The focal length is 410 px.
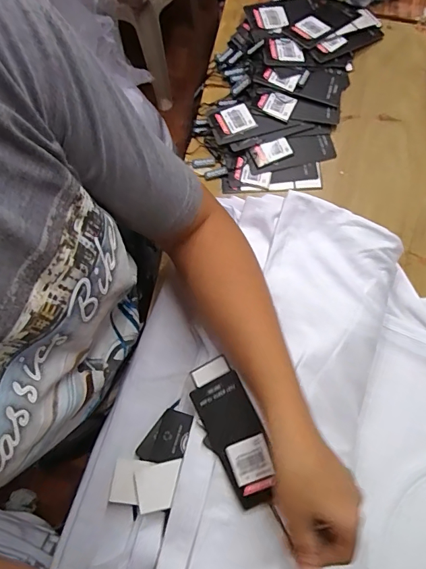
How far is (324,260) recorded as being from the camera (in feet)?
1.305

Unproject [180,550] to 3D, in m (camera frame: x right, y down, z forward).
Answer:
(-0.029, 0.233, 0.358)

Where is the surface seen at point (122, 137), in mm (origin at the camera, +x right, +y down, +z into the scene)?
(-58, -93, 264)

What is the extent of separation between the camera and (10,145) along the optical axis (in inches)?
7.83

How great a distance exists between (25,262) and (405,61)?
55.0 centimetres

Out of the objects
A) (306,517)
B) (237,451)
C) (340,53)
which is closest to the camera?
(306,517)

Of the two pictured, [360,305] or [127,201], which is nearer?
[127,201]

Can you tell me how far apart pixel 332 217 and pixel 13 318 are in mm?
301

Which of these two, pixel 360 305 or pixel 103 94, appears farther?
pixel 360 305

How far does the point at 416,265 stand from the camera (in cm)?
48.1

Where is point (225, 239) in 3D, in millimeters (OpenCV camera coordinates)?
(10, -37, 340)

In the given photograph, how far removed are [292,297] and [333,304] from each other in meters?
0.039

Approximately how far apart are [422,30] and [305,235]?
14.70 inches

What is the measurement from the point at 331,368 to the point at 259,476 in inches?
4.42

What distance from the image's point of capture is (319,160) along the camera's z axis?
508 mm

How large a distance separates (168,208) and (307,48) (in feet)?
1.150

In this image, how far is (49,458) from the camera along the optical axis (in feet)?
3.935

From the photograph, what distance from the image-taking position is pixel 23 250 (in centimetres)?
21.4

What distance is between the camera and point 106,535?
388mm

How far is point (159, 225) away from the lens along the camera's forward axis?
1.076 feet

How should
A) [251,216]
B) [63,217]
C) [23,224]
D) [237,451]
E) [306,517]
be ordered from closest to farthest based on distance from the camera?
1. [23,224]
2. [63,217]
3. [306,517]
4. [237,451]
5. [251,216]

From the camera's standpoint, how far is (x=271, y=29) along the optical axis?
0.532m

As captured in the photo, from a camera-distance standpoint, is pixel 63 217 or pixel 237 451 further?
pixel 237 451
